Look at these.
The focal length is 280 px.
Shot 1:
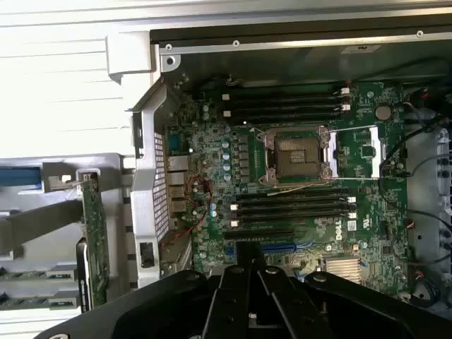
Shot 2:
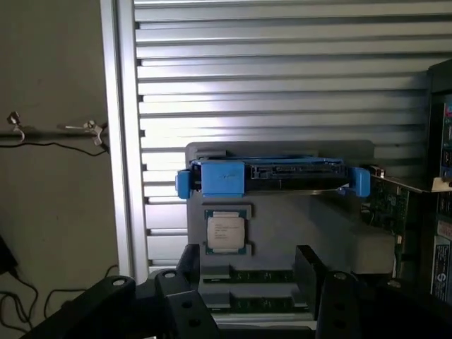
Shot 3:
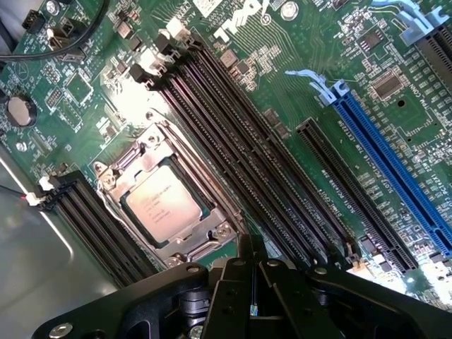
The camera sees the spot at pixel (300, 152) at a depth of fifteen centimetres.
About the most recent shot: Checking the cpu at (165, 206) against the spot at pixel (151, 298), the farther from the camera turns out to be the cpu at (165, 206).
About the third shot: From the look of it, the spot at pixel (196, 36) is fourteen centimetres from the camera.
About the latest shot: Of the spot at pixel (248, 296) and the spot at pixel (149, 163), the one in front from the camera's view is the spot at pixel (248, 296).
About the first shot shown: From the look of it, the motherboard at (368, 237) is thirty-six centimetres from the camera.
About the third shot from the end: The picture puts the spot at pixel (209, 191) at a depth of thirty-six centimetres.
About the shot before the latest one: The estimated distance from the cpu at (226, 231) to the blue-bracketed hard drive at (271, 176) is sixteen centimetres.
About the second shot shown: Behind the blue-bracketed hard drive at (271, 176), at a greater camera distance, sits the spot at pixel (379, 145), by fifteen centimetres.
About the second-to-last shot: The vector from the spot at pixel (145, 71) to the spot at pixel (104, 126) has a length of fifty-five centimetres.
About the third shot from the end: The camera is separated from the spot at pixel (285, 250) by thirty-six centimetres.
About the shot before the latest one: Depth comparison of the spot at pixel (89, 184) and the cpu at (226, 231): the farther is the spot at pixel (89, 184).
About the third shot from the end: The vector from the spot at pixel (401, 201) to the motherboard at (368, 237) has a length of seven centimetres.
